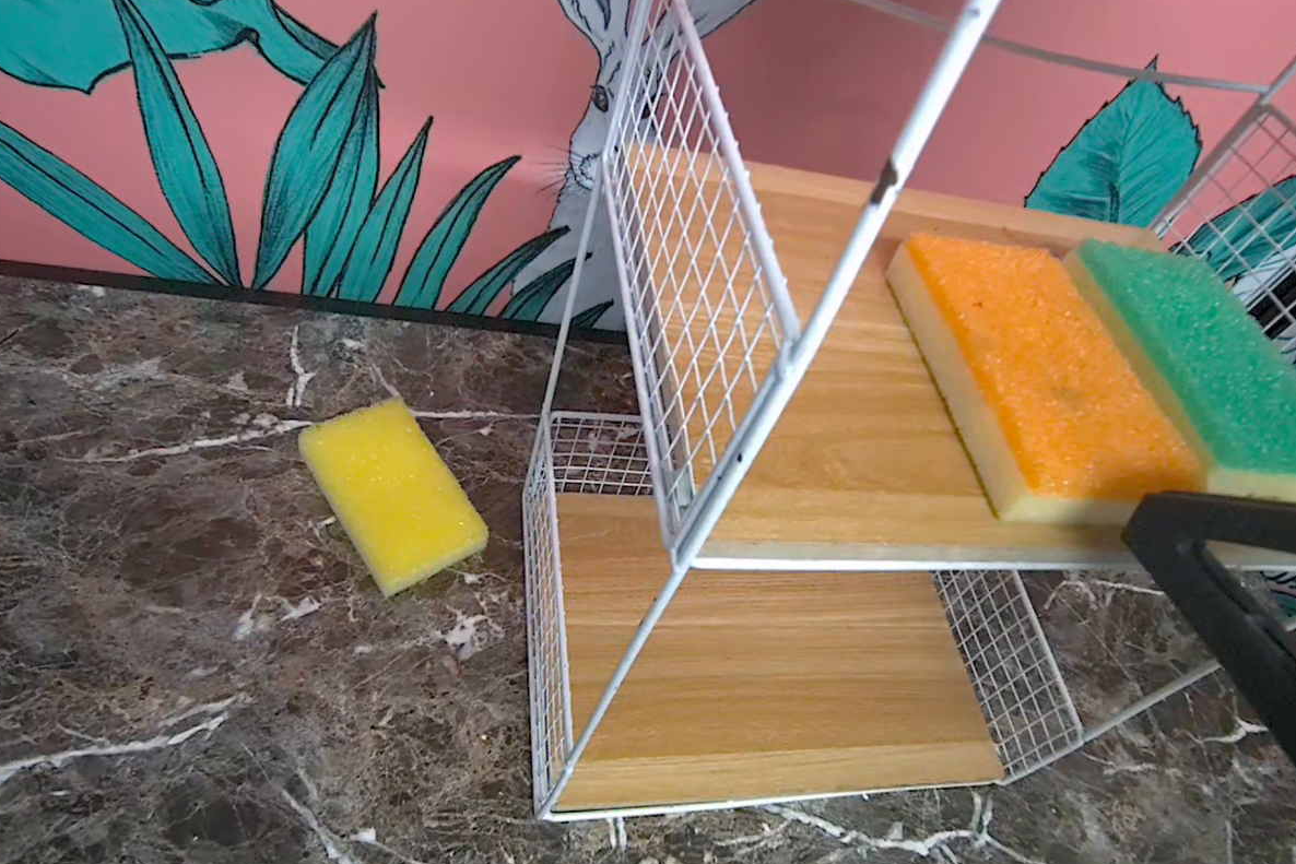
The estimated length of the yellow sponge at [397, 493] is 11.8 centimetres.
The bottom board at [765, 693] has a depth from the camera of 45.4 centimetres.
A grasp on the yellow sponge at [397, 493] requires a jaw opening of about 6.9 centimetres.
